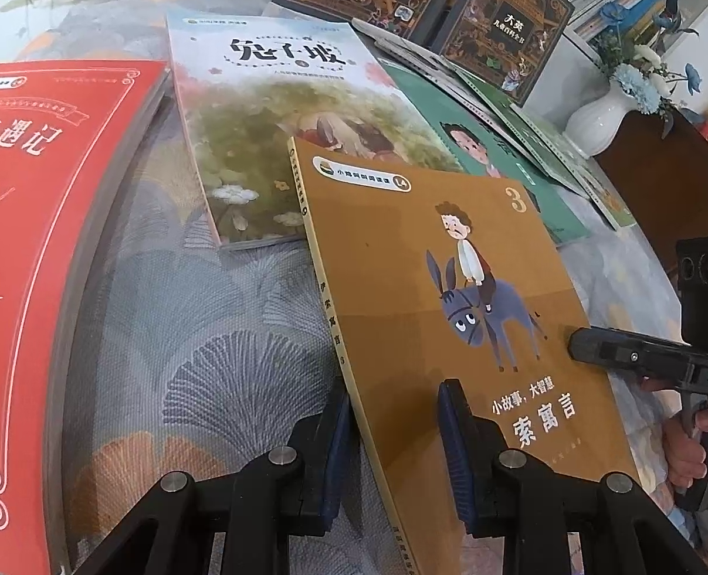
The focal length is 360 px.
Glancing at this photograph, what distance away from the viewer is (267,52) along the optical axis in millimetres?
200

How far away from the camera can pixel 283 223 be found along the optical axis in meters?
0.14

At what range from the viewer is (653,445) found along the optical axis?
17.5 centimetres

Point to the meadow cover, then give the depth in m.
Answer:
(275, 129), 0.161 m

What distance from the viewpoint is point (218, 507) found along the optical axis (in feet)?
0.21

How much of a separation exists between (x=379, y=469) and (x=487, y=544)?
0.181ft

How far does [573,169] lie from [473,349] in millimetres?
372

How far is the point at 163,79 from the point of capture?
0.484ft

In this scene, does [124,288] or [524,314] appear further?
[524,314]

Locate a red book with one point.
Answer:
(23, 257)

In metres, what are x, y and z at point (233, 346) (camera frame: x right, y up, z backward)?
(-0.039, -0.019, -0.111)

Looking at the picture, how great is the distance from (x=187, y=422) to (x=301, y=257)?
0.249ft

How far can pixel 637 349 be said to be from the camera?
0.482 ft

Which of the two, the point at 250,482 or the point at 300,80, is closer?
the point at 250,482

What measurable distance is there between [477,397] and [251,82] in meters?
0.20

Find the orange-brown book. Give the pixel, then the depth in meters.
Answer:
[451, 281], 0.152 meters

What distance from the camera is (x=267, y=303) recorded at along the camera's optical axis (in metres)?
0.12

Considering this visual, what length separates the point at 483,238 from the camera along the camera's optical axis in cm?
17.8

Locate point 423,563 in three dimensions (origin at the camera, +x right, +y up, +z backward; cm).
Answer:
(2.0, -8.9, -8.9)

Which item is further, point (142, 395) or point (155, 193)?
point (155, 193)
